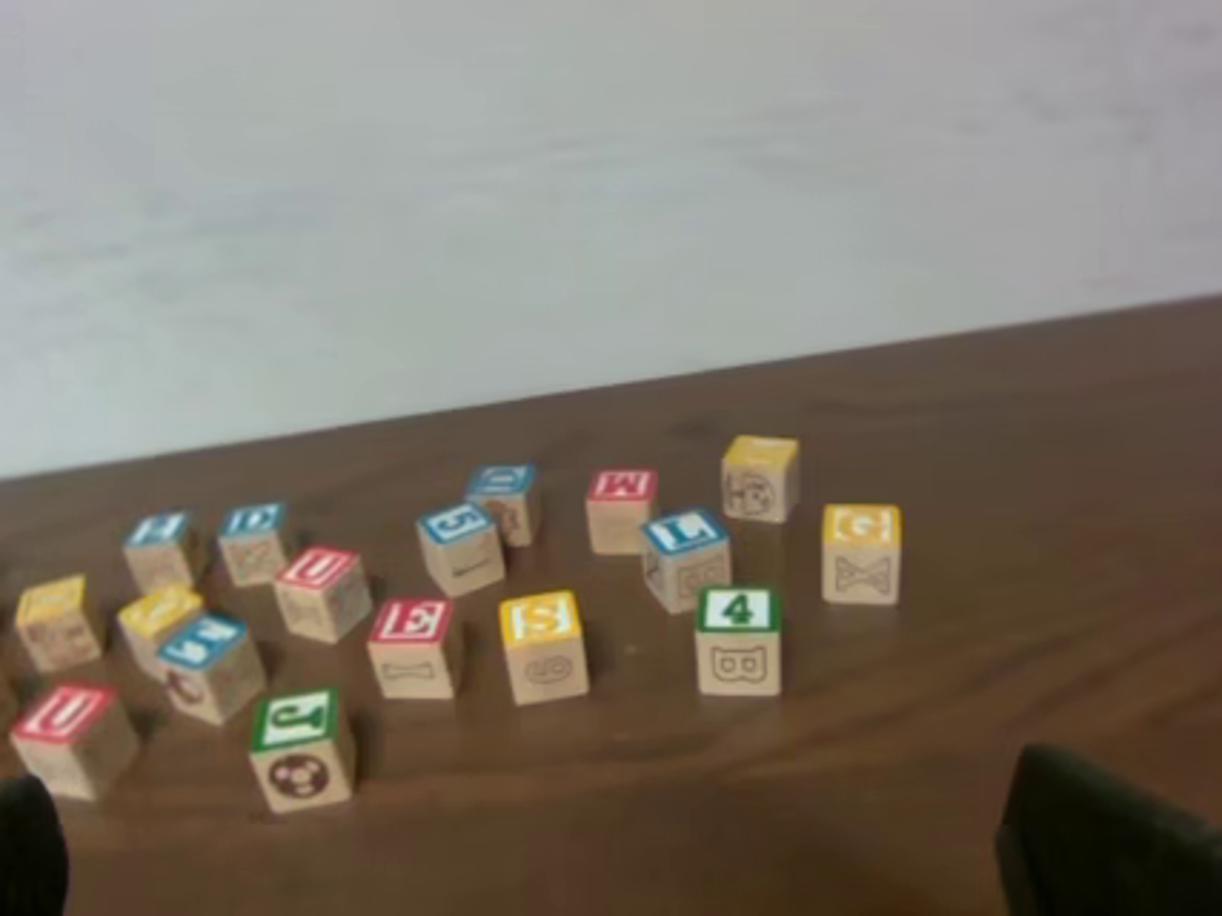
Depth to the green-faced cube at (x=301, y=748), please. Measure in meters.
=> Around 0.325 m.
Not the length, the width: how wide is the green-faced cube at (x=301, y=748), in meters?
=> Around 0.035 m.
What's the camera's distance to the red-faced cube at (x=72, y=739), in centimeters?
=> Around 34.5 cm.
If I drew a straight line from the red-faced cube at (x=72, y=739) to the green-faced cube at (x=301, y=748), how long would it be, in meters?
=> Around 0.093 m.
